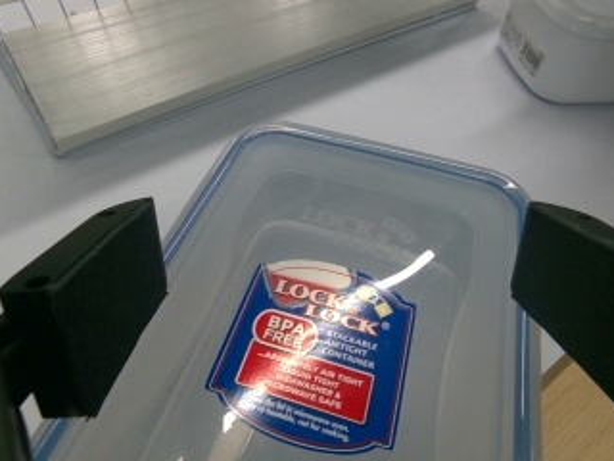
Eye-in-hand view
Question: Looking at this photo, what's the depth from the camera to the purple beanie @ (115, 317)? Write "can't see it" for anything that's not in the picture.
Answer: can't see it

